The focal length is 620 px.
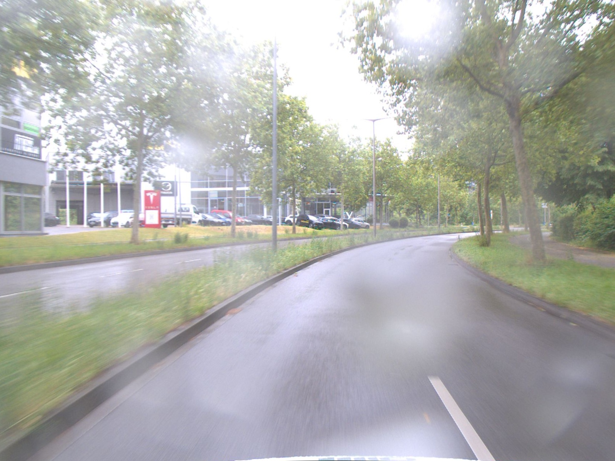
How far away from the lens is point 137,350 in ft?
22.1

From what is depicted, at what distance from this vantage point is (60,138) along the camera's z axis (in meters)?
33.8

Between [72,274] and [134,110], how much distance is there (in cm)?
1454

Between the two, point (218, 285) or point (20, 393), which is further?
point (218, 285)

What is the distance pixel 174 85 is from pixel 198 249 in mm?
9058

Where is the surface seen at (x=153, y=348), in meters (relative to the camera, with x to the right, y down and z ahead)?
(-1.73, 1.26, 7.07)

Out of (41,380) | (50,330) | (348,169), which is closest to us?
(41,380)

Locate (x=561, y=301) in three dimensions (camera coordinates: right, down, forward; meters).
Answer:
(4.88, 1.31, 11.74)

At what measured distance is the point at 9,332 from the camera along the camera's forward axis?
6279 millimetres

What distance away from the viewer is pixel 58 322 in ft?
23.0

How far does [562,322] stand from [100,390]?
806 cm

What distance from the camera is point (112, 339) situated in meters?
6.48

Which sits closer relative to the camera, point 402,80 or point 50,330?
point 50,330

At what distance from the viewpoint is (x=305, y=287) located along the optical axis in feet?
51.3

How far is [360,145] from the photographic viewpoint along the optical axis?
2955 inches

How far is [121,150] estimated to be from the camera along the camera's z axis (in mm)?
33517

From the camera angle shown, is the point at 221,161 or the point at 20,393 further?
the point at 221,161

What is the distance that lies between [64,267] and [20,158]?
66.9 feet

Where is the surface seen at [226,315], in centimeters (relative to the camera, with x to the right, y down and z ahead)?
(-138, 138, 1062)

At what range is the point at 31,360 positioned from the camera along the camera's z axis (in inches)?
199

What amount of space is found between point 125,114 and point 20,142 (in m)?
10.0

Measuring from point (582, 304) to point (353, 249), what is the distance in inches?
1084

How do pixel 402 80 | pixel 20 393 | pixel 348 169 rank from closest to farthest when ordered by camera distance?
pixel 20 393 < pixel 402 80 < pixel 348 169
